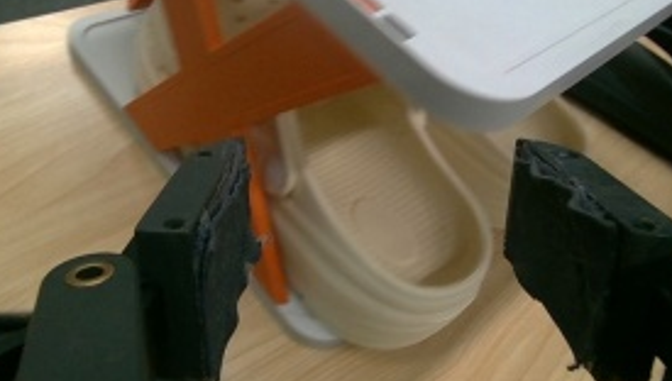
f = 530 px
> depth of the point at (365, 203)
Approx. 10.4 inches
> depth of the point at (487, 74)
Approx. 5.3 inches
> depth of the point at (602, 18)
Approx. 6.7 inches
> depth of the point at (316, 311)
Approx. 9.7 inches
